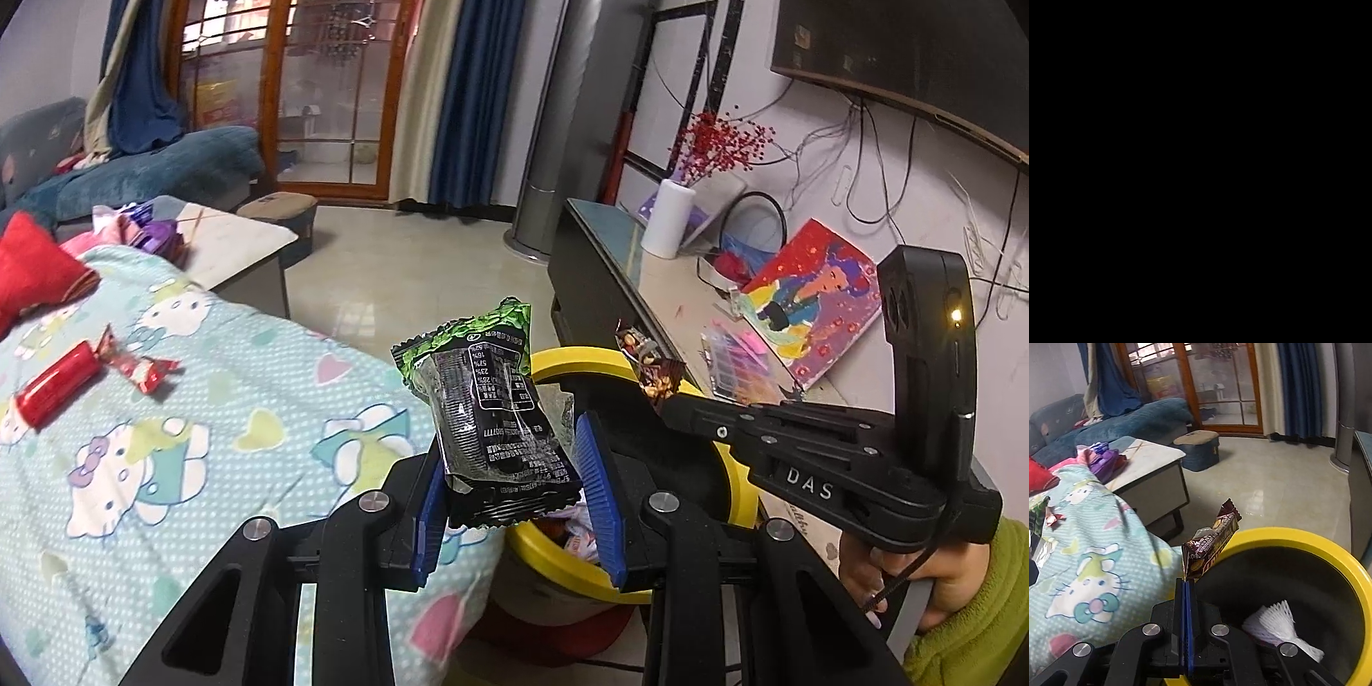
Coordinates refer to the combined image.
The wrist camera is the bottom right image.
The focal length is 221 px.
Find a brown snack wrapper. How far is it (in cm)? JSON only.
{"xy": [1211, 544], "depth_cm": 13.8}
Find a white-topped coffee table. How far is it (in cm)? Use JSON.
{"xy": [1150, 464], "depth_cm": 83.8}
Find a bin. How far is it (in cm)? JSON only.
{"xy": [1366, 583], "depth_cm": 19.6}
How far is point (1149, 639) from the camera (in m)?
0.07
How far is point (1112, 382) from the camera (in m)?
2.05
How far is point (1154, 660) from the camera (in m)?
0.07
